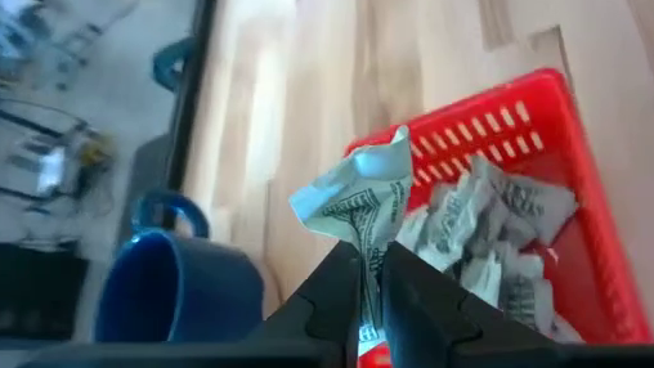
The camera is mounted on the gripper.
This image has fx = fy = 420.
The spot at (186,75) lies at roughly 47.7 cm from the camera.
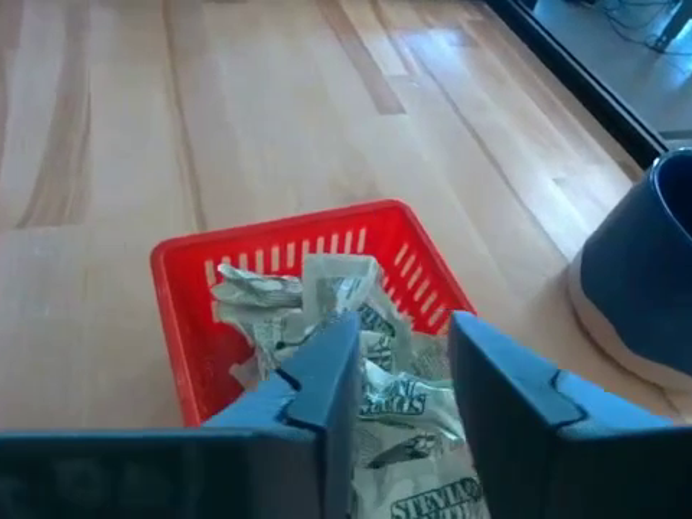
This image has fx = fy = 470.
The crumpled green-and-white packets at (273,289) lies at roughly 19.0 cm from the camera.
